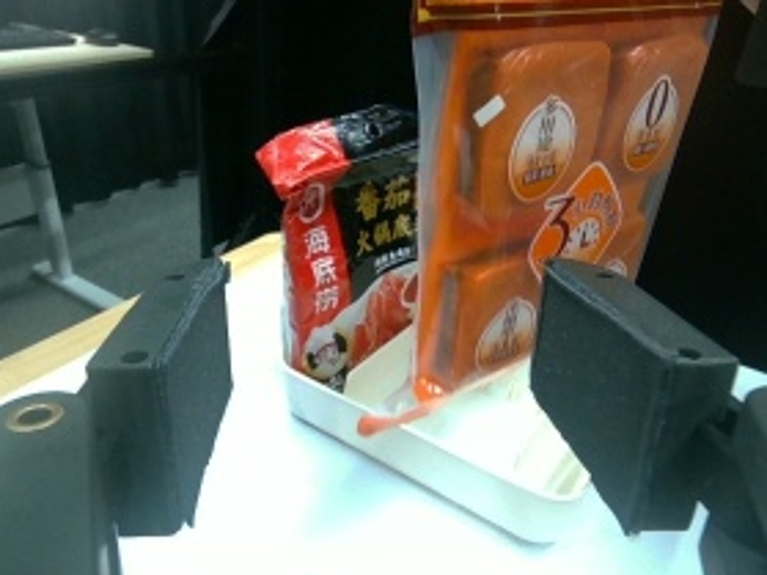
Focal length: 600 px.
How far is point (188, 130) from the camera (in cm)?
271.1
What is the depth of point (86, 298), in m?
1.818
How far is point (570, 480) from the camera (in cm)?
39.6
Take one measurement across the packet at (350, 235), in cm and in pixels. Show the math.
Actual span ≈ 16.4 cm
Edges: (333, 120), (368, 354)
Span in the image = √((368 - 333)² + (354 - 120)²) = 237 px
